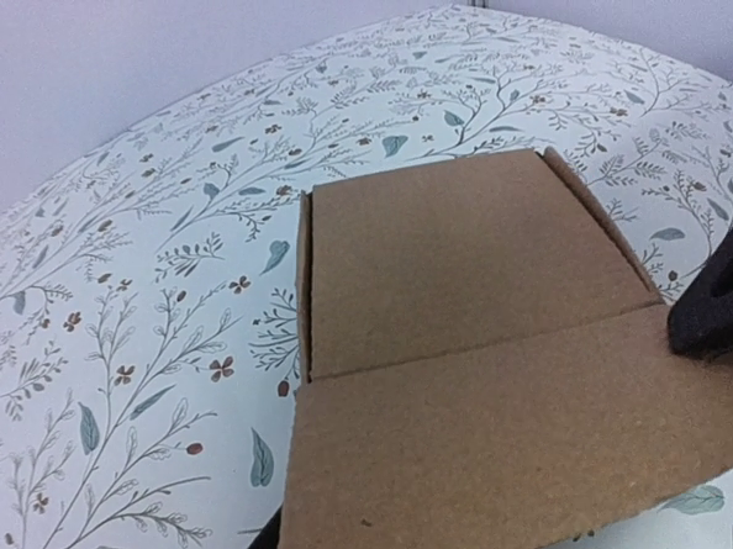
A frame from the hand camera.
Question: Would the flowered table cover at (149, 352) be cut away before the middle if you cropped the photo bit by bit from its right side?
Answer: no

Question: Which vertical edge of the frame is the closest one to the flowered table cover at (149, 352), right or left?
Answer: left

Question: After spinning the image a half circle, would the box at (497, 406) lie left or right of centre?
Answer: left

